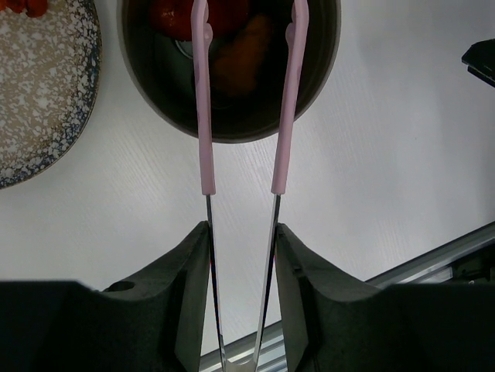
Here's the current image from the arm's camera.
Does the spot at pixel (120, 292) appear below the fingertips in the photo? Yes.
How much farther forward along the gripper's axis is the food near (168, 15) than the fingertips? 0.129 m.
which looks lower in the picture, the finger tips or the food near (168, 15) The finger tips.
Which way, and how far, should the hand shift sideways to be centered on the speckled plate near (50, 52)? 0.165 m to the left.
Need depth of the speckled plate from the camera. 0.249 m.
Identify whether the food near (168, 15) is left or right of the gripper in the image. Left.
